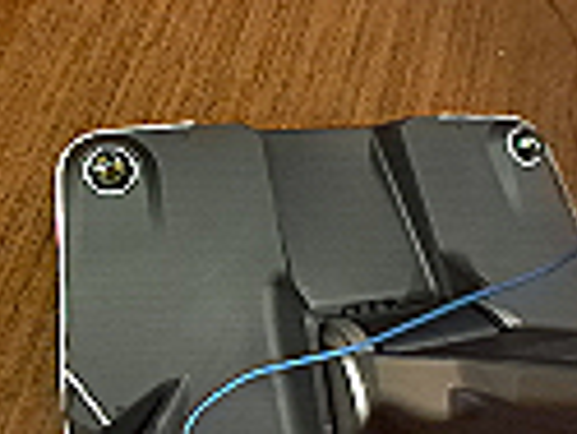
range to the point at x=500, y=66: 1040 millimeters
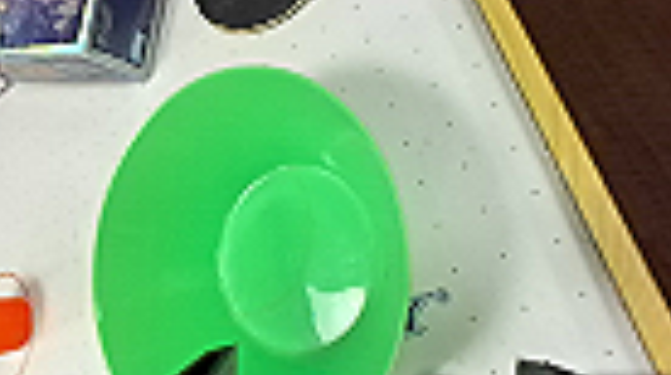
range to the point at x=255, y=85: 229 millimeters
